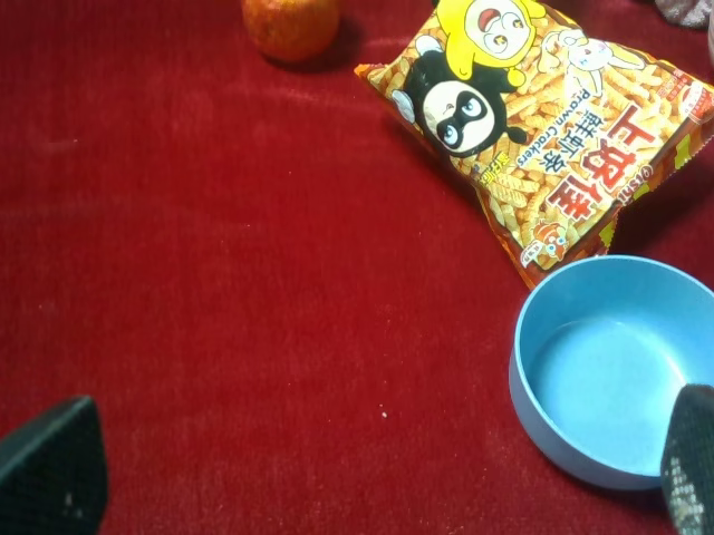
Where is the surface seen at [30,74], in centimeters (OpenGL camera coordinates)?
(-24.7, 14.7, -50.8)

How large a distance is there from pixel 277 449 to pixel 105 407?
9.9 centimetres

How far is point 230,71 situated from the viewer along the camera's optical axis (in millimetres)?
509

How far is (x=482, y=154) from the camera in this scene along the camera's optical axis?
1.269 feet

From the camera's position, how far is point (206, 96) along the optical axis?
0.50 m

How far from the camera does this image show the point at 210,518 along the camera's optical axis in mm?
346

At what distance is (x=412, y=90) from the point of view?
1.308ft

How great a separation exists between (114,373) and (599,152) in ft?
1.00

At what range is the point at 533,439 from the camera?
35.0cm

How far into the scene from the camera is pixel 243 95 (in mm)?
497

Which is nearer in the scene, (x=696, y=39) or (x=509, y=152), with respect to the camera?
(x=509, y=152)

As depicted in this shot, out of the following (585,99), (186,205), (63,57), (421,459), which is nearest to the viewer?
(421,459)

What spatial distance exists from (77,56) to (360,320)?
31.1 centimetres

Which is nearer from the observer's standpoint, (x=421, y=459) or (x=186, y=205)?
(x=421, y=459)

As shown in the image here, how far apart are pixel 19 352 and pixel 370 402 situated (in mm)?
204

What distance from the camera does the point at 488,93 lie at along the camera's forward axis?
1.316ft

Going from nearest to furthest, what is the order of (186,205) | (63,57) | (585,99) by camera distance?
(585,99)
(186,205)
(63,57)

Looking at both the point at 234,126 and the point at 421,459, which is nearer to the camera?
the point at 421,459

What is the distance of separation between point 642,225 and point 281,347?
0.24 meters

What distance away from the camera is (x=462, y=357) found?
39.1cm

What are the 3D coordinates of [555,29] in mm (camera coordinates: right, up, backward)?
(119, 150, -424)

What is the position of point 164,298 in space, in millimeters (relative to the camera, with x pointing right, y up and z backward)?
(-121, -16, -412)

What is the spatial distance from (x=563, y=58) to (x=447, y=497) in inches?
10.38
